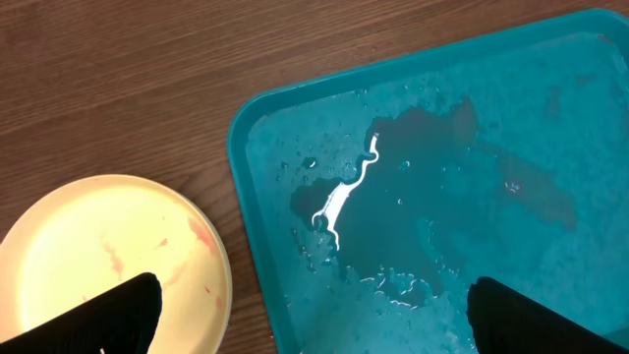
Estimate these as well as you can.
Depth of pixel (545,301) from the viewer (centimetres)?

approximately 28.1 cm

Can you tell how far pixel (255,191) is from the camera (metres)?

approximately 0.285 m

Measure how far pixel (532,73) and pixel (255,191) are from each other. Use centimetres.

approximately 29.2 cm

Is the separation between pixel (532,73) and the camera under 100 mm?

no

